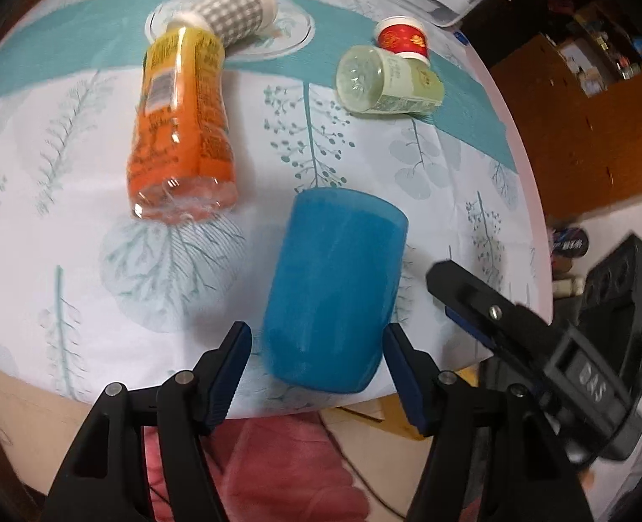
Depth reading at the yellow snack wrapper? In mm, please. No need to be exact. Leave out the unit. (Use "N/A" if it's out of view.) N/A
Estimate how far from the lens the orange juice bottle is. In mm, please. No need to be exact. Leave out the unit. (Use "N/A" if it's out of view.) 101
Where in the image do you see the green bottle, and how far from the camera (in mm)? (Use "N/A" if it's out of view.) <388, 86>, 180 mm
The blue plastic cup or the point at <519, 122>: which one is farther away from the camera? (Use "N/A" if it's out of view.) point at <519, 122>
